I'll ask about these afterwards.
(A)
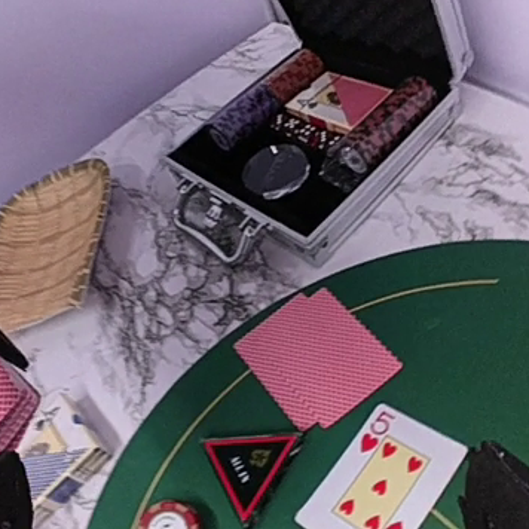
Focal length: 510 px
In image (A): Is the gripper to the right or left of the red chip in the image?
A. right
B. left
A
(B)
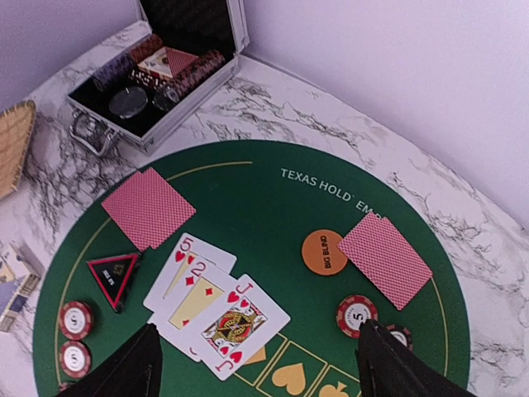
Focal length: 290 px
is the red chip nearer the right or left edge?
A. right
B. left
B
